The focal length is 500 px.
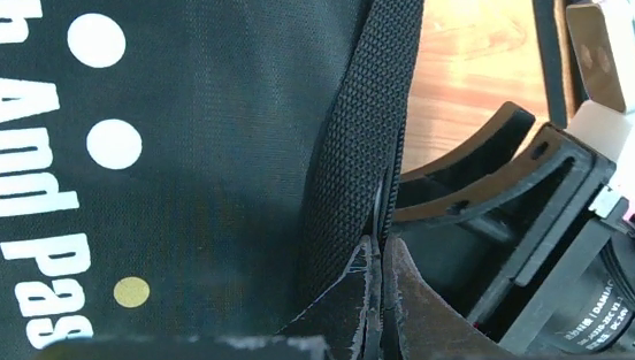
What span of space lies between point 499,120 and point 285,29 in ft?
0.31

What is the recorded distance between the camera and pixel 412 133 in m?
0.26

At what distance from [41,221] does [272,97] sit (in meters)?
0.09

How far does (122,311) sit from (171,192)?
0.05m

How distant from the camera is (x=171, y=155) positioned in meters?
0.19

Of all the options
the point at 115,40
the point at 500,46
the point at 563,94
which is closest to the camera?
the point at 115,40

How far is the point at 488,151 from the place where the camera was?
0.656ft

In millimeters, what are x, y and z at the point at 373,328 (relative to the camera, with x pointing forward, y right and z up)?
(85, 10, -26)

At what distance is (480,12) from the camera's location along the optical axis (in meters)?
0.27

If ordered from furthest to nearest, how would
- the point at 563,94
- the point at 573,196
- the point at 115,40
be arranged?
the point at 563,94
the point at 115,40
the point at 573,196

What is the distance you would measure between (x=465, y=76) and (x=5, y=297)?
22.9 centimetres

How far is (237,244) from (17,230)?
7.4 centimetres

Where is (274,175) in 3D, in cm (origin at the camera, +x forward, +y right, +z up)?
(20.8, -1.7, 0.2)

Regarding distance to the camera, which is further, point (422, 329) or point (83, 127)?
point (83, 127)

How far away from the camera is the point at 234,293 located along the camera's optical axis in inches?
8.40

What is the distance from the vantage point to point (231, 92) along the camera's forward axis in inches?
7.67

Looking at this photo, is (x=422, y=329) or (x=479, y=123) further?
(x=479, y=123)

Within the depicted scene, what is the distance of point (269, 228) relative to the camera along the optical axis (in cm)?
21.2

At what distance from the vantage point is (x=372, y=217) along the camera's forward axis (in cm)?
14.8

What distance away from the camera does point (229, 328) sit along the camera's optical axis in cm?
21.5

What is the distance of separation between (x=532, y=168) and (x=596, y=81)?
0.04m

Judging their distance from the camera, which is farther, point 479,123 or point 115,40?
point 479,123

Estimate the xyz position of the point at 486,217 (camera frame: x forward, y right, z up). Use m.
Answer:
(0.163, 0.057, -0.013)
